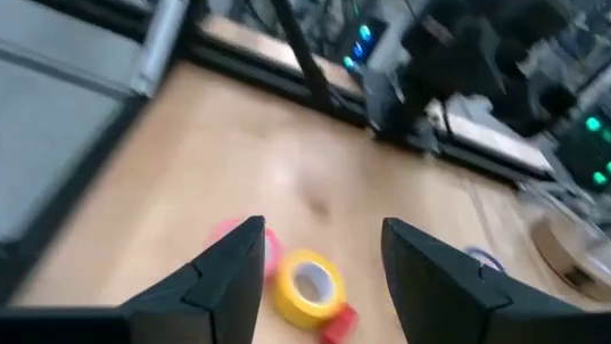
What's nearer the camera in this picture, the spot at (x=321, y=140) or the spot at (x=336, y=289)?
Should be the spot at (x=336, y=289).
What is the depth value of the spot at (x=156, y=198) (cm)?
Close to 34.5cm.
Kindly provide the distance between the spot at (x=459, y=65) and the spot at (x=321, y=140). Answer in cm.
Around 20.0cm.
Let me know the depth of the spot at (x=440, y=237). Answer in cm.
That's 47.6cm.
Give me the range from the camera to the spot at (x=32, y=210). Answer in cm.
Depth: 28.7cm.
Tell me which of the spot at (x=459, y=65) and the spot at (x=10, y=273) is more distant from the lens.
The farther one is the spot at (x=459, y=65).
